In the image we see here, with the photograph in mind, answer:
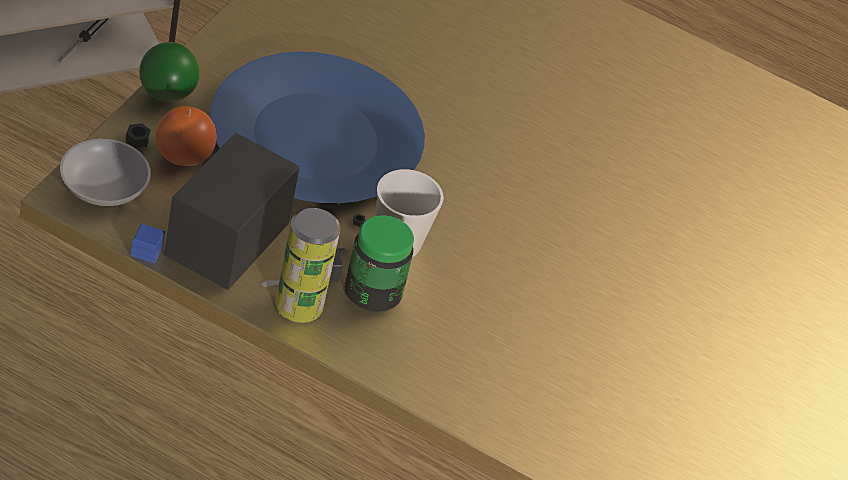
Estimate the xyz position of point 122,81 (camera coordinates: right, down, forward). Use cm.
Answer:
(-51.8, -27.2, 401.8)

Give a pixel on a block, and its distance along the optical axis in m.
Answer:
[148, 243], 2.561 m

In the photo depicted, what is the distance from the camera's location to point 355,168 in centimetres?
273.3

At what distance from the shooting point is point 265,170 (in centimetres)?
257.6

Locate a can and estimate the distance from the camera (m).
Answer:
(307, 265), 2.486 m

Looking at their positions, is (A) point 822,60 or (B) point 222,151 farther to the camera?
(A) point 822,60

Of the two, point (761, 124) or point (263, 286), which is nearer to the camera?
point (263, 286)

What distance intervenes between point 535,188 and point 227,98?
37.9cm

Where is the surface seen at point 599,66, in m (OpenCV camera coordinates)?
(0.221, -0.218, 2.942)

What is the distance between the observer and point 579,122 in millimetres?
2863

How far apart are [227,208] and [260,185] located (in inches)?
2.10

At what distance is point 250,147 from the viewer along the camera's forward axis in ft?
8.520

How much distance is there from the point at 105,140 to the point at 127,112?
84mm

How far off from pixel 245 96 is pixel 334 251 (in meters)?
0.354

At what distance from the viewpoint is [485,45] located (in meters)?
2.931

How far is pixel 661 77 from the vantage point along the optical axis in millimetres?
2948

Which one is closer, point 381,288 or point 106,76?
point 381,288

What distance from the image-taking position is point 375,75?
9.269ft

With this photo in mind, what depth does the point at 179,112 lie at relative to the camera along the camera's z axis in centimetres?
266.1
